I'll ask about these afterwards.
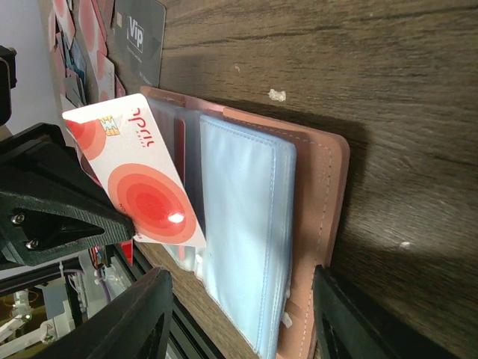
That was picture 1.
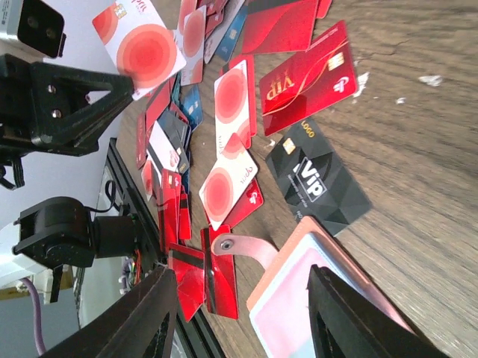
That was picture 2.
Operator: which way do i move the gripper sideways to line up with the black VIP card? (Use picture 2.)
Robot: Right.
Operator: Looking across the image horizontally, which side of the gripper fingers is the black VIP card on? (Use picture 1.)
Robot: Left.
